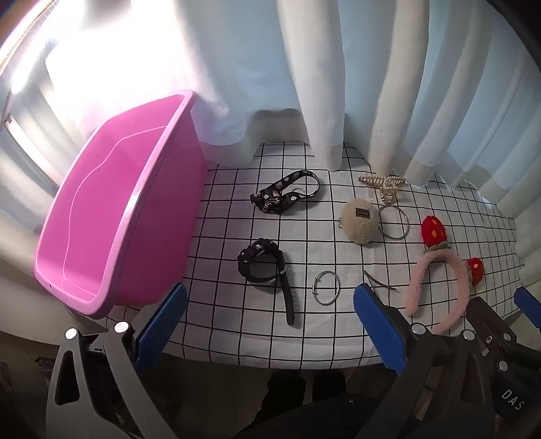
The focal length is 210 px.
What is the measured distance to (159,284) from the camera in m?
0.246

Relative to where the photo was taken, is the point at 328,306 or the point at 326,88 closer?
the point at 326,88

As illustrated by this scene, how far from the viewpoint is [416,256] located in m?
0.308

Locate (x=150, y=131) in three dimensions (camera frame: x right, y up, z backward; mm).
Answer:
(-243, 191, -338)

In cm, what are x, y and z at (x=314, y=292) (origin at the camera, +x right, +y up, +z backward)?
(6.6, -10.2, -30.1)

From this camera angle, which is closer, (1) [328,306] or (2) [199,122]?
(1) [328,306]

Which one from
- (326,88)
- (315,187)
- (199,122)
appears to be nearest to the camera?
(326,88)

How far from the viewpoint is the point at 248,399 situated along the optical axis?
724mm

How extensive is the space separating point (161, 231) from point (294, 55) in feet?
1.022

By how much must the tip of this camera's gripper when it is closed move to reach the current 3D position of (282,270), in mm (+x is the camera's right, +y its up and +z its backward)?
(18, -34, -179)

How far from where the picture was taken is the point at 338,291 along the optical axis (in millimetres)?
299

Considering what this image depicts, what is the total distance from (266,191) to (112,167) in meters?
0.343

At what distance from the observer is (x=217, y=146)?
37.6 centimetres

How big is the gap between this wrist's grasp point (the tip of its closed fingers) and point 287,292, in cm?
18.2

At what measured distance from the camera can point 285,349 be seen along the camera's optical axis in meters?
0.268

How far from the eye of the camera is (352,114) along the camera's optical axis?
34.6 centimetres

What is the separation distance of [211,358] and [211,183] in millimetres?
332

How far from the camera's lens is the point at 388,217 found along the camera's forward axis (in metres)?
0.347

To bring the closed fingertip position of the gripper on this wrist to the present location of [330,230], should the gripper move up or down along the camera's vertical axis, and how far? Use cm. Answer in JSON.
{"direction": "up", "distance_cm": 2.5}

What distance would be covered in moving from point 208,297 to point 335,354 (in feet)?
0.717

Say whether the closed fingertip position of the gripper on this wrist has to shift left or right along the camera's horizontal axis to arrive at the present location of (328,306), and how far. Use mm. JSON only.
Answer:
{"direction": "right", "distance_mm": 88}

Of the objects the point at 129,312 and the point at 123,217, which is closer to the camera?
the point at 123,217

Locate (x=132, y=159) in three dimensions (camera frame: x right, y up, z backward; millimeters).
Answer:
(-322, 154, -386)

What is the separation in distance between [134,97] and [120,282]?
37.3cm

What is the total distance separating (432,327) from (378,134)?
356 mm

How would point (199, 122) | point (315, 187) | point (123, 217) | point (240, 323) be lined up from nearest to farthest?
point (123, 217), point (240, 323), point (199, 122), point (315, 187)

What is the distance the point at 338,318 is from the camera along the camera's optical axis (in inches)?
11.08
